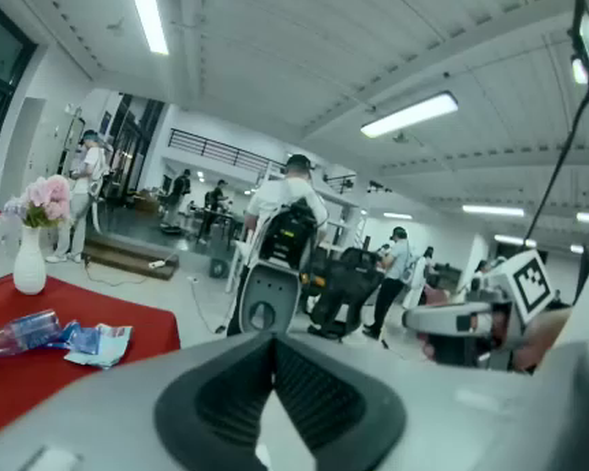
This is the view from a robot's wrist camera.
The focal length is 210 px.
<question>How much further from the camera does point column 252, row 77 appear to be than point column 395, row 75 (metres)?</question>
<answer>Around 0.6 metres</answer>
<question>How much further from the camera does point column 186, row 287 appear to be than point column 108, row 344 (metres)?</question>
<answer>Around 2.1 metres</answer>
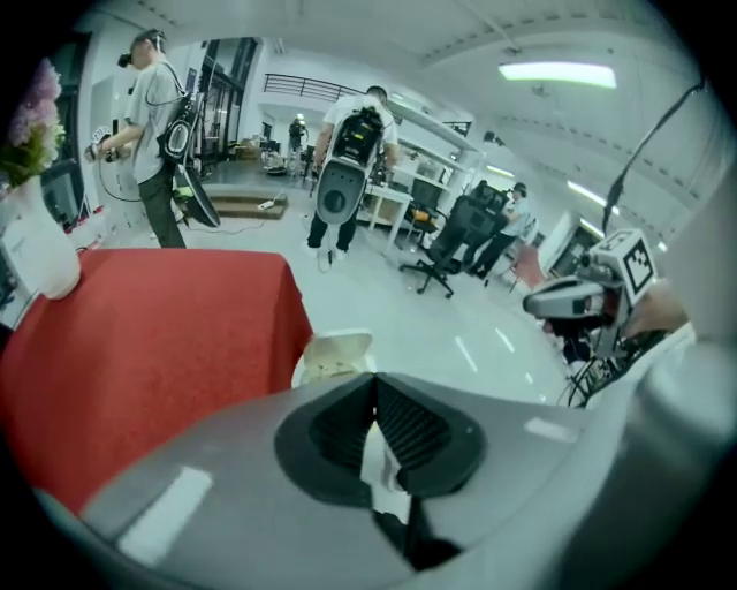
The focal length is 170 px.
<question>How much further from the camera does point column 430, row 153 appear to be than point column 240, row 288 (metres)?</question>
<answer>Around 2.1 metres</answer>
